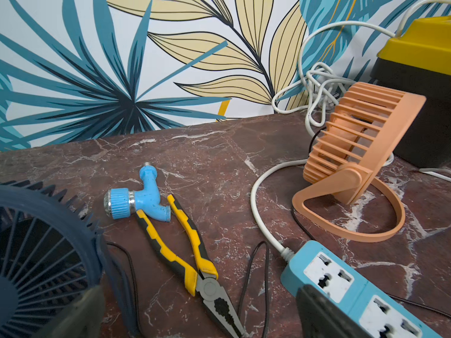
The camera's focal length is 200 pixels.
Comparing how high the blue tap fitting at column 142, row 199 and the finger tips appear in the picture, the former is higher.
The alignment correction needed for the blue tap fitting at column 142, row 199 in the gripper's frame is 7.4 centimeters to the left and 5.6 centimeters down.
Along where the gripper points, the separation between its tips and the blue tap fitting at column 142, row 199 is 16.6 centimeters.
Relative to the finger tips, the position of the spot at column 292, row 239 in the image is higher.
